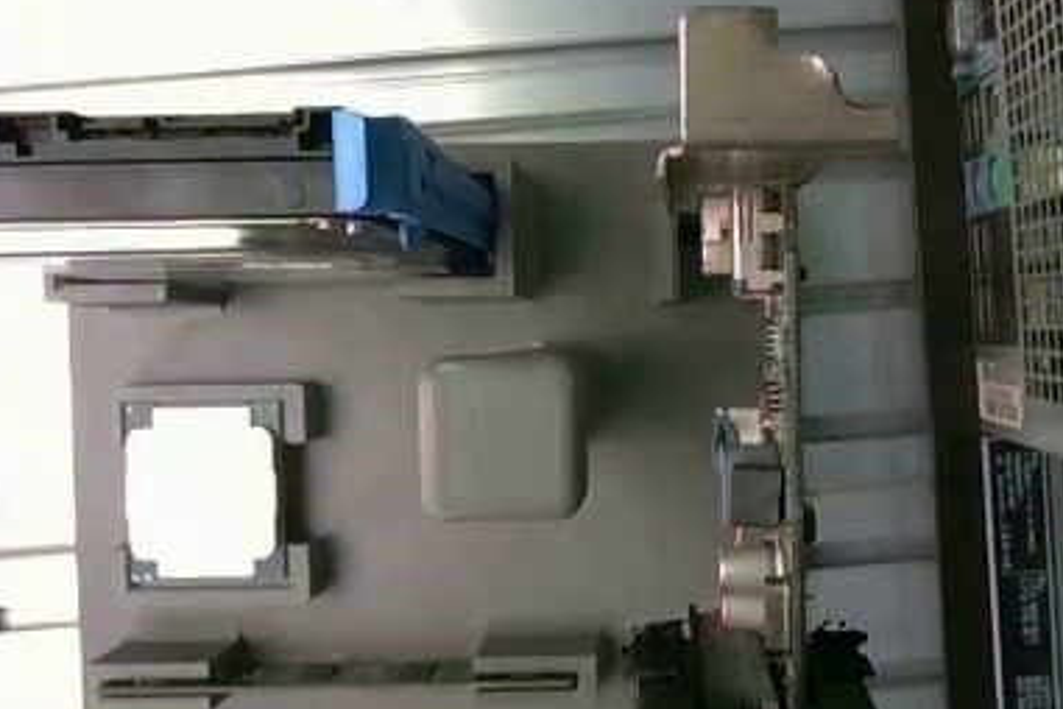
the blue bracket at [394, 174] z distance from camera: 18 cm
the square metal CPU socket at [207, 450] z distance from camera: 32 cm
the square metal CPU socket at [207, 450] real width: 5 cm
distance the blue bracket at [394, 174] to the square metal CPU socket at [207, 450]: 17 cm
